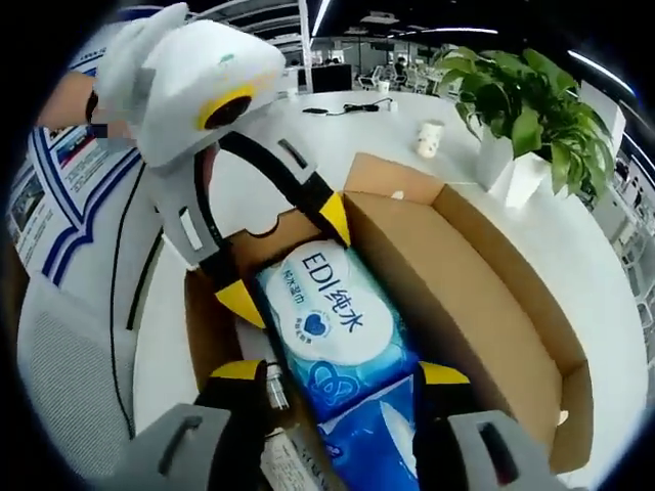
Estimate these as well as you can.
Q1. Which would the camera see as farther away: the small pale tube at x=274, y=388 or the white pot at x=514, y=178?
A1. the white pot

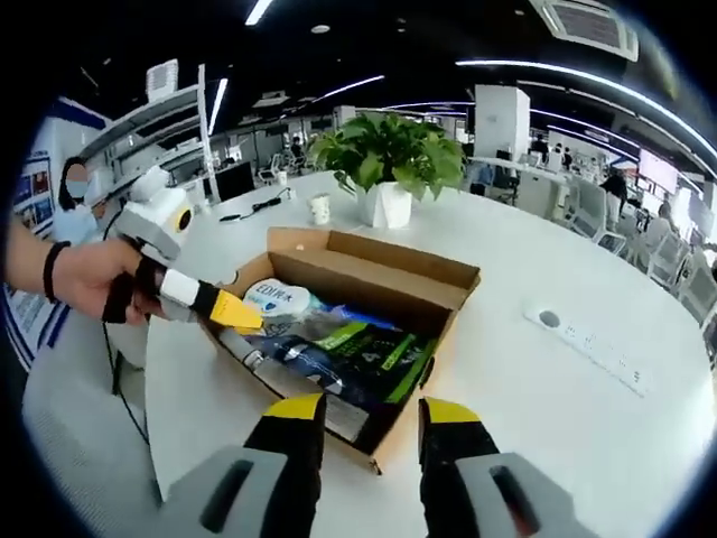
Q2. Which would the camera see as farther away: the round white table at x=527, y=382 or the small paper cup at x=322, y=210?
A2. the small paper cup

